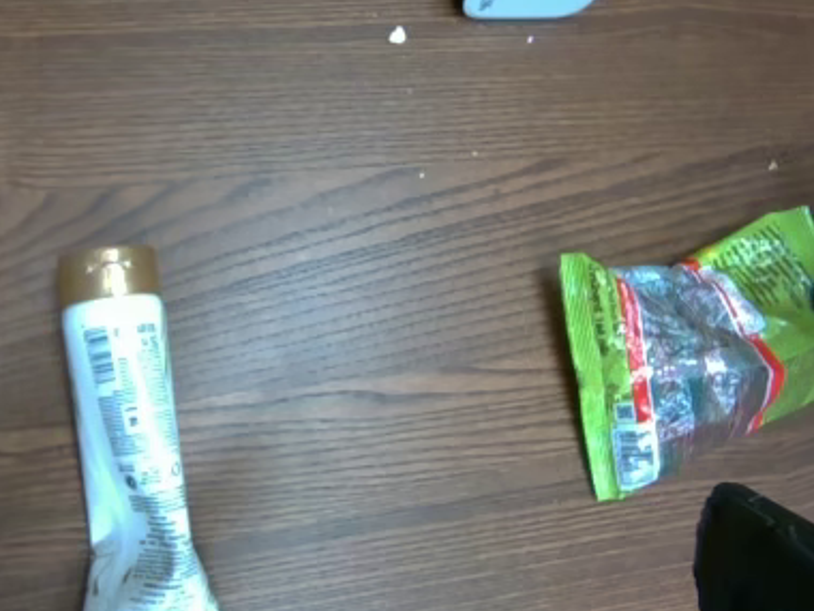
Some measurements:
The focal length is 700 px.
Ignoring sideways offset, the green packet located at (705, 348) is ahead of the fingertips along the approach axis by 25.7 centimeters.
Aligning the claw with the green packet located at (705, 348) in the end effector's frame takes 21.3 centimeters to the right and 13.2 centimeters down.
